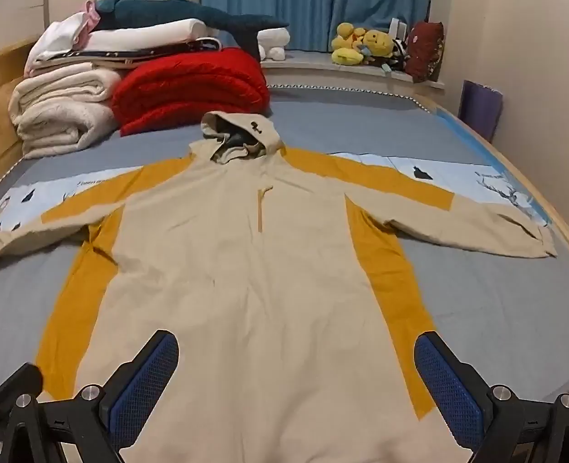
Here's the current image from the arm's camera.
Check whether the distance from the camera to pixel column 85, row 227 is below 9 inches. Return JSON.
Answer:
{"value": false}
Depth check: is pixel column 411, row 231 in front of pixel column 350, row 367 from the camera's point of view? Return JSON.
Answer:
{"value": false}
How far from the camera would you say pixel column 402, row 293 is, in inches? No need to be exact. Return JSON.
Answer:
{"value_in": 15}
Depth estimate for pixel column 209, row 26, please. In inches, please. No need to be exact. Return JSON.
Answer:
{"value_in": 35}
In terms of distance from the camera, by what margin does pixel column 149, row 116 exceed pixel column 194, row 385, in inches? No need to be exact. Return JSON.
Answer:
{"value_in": 23}
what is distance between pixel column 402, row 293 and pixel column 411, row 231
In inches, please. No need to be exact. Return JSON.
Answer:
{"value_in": 6}
